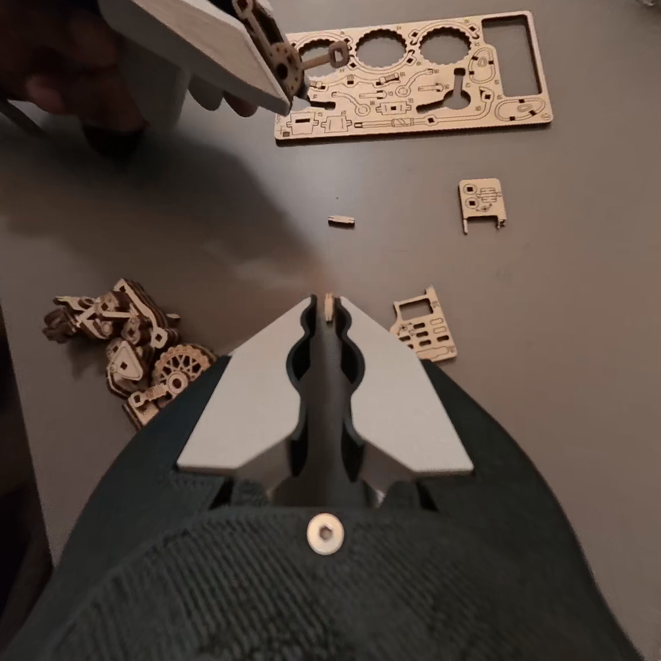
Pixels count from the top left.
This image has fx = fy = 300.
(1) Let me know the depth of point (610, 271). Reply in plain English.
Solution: The range from the camera to point (610, 271) is 15.4 cm.
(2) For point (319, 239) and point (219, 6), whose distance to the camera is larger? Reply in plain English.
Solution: Seen from the camera, of point (319, 239) and point (219, 6) the further one is point (319, 239).
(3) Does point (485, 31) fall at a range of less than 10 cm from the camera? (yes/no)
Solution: No.
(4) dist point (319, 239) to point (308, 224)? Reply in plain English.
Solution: The estimated distance from point (308, 224) to point (319, 239) is 1.2 cm.
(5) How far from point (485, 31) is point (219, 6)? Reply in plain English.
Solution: Point (219, 6) and point (485, 31) sit about 18.5 cm from each other.
